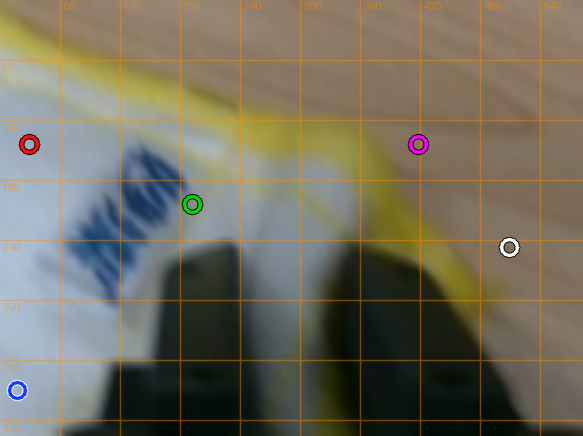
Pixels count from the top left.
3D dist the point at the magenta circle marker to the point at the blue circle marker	6.8 cm
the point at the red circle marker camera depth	10.8 cm
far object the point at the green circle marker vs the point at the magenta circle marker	the point at the magenta circle marker
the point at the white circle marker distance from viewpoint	12.2 cm
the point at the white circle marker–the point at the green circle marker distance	4.6 cm
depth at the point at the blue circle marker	9.4 cm
